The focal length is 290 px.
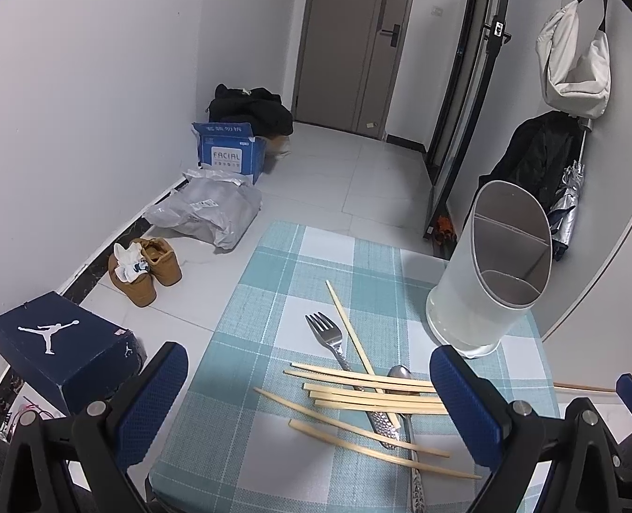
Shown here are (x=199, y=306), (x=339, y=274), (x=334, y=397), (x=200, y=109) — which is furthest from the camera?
(x=200, y=109)

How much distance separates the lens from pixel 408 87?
6.677 feet

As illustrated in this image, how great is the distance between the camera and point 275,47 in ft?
5.708

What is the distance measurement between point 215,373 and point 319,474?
13.1cm

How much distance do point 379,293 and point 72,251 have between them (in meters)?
0.867

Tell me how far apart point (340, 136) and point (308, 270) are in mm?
2146

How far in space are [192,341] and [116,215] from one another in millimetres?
529

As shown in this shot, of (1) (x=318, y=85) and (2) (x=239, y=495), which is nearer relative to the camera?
(2) (x=239, y=495)

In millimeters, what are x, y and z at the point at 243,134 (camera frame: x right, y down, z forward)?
(-311, -537, 1158)

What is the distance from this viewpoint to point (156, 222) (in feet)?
2.873

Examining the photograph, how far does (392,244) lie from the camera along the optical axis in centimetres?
117.5

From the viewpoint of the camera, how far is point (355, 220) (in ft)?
4.183

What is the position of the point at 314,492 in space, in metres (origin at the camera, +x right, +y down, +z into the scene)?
(0.001, 0.188, 0.174)

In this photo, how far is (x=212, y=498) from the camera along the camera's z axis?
154 mm

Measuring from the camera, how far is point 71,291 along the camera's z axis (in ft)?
2.123

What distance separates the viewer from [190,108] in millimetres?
1055

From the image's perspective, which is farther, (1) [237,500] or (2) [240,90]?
(2) [240,90]

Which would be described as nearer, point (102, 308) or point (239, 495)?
point (239, 495)

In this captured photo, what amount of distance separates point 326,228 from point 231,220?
41.2 cm

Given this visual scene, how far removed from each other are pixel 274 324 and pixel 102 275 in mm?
841

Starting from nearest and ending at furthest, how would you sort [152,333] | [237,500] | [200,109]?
1. [237,500]
2. [152,333]
3. [200,109]

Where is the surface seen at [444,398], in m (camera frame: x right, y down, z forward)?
(0.048, 0.051, 0.089)

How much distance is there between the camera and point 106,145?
0.678 metres
